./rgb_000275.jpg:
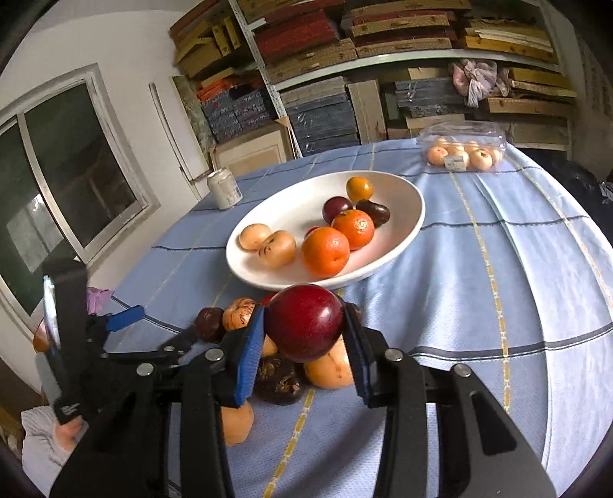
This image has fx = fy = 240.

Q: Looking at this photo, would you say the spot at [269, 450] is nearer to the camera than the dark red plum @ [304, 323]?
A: No.
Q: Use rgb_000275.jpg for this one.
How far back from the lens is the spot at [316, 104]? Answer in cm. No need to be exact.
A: ~118 centimetres.
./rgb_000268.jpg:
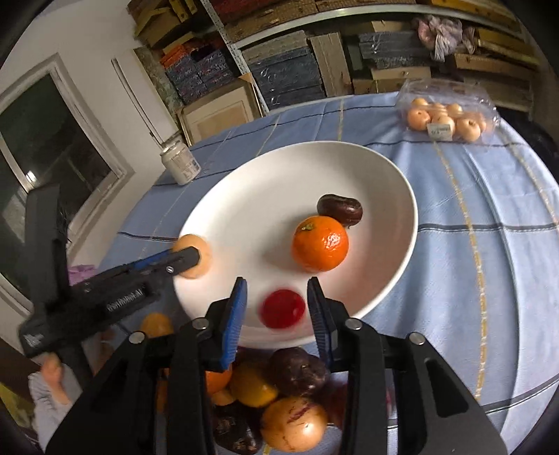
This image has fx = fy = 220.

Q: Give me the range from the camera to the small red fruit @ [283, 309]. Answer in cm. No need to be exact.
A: ~14 centimetres.
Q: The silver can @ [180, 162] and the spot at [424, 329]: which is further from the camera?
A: The silver can @ [180, 162].
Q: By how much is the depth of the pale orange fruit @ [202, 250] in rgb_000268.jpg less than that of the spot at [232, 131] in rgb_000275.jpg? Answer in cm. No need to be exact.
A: 130 centimetres.
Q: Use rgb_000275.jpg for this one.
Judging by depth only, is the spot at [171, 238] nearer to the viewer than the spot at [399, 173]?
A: No.
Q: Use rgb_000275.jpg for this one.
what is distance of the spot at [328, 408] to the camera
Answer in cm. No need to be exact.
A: ~14 centimetres.
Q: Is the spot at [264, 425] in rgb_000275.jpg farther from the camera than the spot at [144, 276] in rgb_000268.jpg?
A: Yes.
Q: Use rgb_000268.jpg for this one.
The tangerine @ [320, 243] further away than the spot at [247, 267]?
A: No.
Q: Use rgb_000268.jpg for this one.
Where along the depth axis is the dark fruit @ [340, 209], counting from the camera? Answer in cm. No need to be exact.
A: ~17 centimetres.
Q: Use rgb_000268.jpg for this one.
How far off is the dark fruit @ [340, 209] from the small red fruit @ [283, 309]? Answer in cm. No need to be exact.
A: ~9 centimetres.
